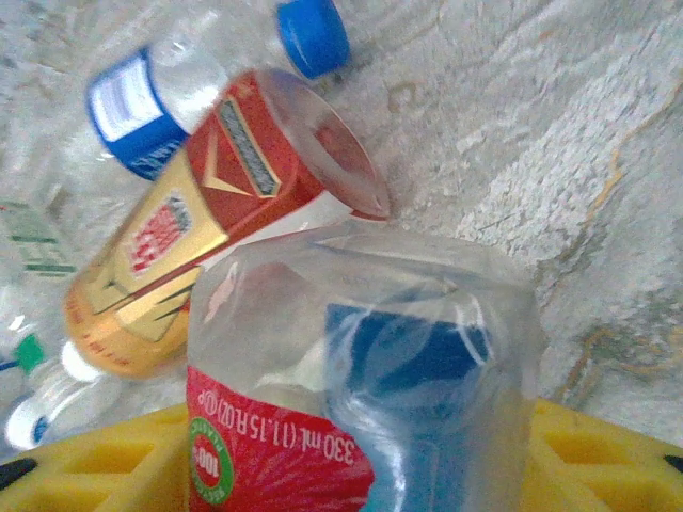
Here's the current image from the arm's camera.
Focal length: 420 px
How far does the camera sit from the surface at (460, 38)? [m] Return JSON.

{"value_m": 0.165}

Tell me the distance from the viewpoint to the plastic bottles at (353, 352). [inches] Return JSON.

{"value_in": 2.3}

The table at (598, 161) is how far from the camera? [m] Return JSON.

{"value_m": 0.142}

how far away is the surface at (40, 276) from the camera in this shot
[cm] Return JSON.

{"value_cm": 24.4}

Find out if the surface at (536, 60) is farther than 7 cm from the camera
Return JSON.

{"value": true}

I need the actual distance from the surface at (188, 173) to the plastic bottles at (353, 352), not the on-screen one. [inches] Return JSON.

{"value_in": 4.3}

